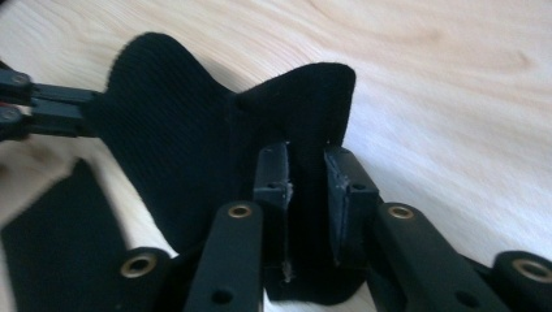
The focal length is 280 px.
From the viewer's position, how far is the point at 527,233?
108 mm

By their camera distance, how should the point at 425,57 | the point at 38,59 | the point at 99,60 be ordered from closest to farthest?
the point at 425,57, the point at 99,60, the point at 38,59

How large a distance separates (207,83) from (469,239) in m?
0.154

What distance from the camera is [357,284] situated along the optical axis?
96 mm

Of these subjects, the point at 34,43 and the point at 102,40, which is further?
the point at 34,43

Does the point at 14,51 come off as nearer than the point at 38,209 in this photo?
No

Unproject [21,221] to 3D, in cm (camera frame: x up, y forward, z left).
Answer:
(-4.3, 18.4, 16.6)

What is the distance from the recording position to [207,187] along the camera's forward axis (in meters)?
0.146

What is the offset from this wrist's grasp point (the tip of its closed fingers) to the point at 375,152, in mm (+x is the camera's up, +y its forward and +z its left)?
(8, 27, -40)

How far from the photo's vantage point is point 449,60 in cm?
14.7

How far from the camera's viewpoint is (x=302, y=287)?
95 mm

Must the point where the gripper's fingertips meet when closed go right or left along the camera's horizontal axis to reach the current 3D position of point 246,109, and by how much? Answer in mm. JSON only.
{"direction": "left", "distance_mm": 24}

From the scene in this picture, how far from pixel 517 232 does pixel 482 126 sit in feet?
0.155

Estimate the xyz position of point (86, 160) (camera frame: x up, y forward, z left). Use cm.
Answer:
(-0.3, 20.1, 13.5)

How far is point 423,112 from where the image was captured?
0.140 m

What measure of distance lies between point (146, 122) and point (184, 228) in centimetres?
7.1

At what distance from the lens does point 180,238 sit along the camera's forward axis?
0.451 ft

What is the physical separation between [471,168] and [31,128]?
228 millimetres

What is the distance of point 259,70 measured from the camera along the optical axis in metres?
0.184

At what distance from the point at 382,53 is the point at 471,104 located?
0.178 feet

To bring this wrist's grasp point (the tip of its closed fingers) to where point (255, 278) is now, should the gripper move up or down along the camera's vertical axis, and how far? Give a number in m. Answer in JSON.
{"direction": "down", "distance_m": 0.016}

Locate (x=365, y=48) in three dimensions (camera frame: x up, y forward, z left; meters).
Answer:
(0.063, 0.166, -0.053)

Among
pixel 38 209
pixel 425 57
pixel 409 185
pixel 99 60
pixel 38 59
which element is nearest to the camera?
pixel 409 185

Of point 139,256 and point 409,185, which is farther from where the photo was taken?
point 409,185

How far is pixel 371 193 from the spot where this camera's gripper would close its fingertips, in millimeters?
43

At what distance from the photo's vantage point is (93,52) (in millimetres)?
257

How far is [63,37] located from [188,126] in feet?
0.755
